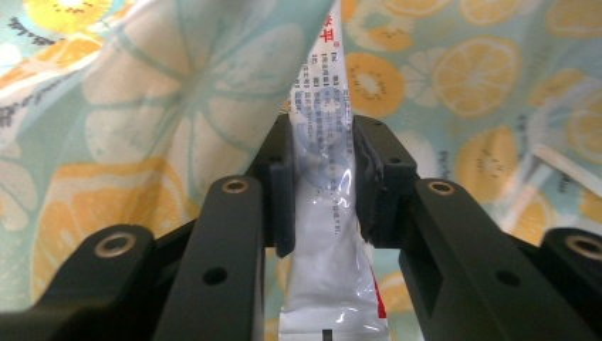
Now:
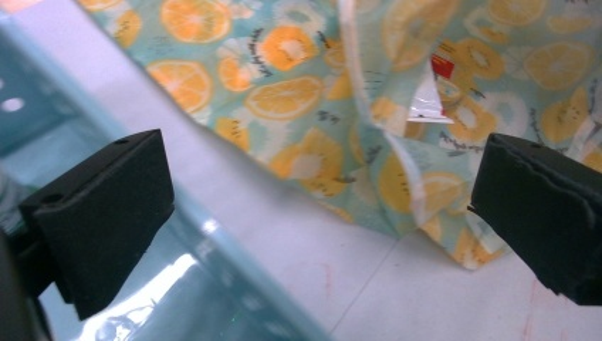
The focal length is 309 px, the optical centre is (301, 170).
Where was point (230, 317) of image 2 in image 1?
out of view
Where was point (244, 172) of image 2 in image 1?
out of view
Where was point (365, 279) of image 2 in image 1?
out of view
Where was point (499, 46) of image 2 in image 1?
[397, 53]
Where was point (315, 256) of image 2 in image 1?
out of view
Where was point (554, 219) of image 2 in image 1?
on the gripper
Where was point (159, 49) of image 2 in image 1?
out of view
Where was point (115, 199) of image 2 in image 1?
on the gripper
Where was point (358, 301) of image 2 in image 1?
out of view
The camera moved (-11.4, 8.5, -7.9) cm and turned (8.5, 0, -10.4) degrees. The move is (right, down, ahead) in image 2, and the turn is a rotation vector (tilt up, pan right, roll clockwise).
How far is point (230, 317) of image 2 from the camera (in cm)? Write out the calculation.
Match in image 1: out of view, so can't triangulate
Estimated depth ≈ 16.1 cm
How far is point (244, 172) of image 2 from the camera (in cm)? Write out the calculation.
Match in image 1: out of view, so can't triangulate
Estimated depth ≈ 19.7 cm
